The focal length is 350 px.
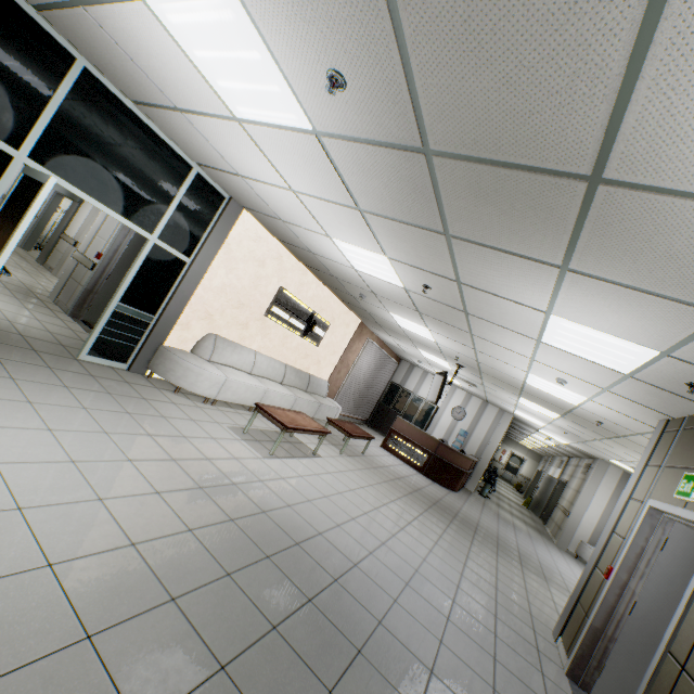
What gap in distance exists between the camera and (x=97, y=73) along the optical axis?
3875 mm

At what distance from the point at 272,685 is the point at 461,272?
3.69 meters

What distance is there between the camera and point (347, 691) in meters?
2.19

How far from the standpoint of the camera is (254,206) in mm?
5562

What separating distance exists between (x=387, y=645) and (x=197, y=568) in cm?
163

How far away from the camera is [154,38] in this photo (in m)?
2.74

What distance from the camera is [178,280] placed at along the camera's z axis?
223 inches

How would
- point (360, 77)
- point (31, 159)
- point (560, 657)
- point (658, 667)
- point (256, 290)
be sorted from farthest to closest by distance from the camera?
point (256, 290) > point (560, 657) > point (31, 159) > point (658, 667) > point (360, 77)

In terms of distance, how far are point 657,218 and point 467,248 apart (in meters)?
1.49

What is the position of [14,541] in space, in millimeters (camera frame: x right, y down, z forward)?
(-1879, 1101, 1962)

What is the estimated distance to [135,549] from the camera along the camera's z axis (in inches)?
92.7

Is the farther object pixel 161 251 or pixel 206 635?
pixel 161 251

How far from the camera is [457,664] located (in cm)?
302

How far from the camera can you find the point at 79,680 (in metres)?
1.53

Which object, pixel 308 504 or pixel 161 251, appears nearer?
pixel 308 504

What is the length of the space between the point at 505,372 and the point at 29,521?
727cm

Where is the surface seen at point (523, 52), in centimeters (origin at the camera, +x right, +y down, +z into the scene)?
(74, -124, 146)

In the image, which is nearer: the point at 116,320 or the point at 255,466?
the point at 255,466

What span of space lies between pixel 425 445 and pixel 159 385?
26.5ft

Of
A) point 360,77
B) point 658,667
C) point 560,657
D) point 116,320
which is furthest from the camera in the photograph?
point 116,320

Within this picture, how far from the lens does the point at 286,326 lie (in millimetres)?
8172

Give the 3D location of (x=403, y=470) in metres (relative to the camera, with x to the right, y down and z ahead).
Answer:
(1.64, 3.55, 10.02)

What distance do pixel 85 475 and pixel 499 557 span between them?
281 inches
